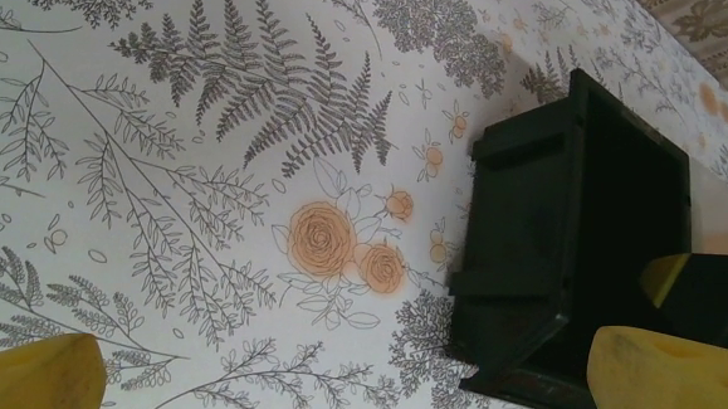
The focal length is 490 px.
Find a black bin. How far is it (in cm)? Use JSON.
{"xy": [526, 278], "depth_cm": 24.6}
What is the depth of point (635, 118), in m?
0.289
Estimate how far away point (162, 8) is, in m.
0.241
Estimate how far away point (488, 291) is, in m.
0.266
